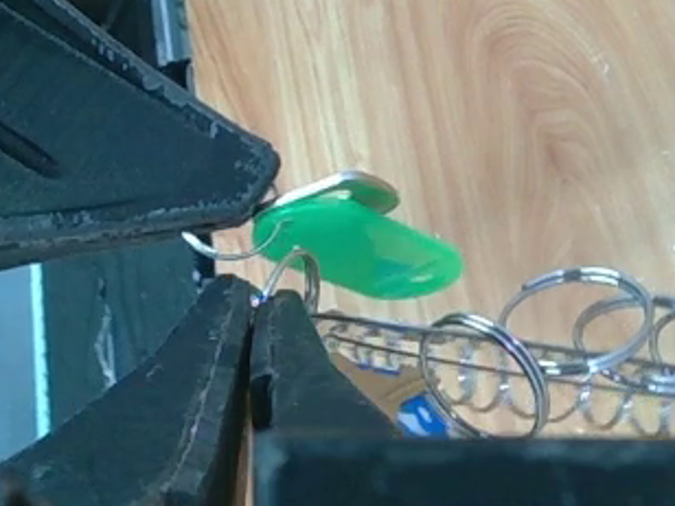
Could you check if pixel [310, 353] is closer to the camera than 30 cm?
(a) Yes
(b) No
(a)

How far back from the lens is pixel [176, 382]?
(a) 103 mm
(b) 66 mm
(a)

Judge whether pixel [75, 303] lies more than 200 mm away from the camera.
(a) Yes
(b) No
(a)

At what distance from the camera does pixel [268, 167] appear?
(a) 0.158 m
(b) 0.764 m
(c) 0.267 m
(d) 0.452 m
(a)

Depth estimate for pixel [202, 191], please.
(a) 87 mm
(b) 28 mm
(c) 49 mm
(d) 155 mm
(d)

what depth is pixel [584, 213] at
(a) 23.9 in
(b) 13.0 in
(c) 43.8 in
(b)

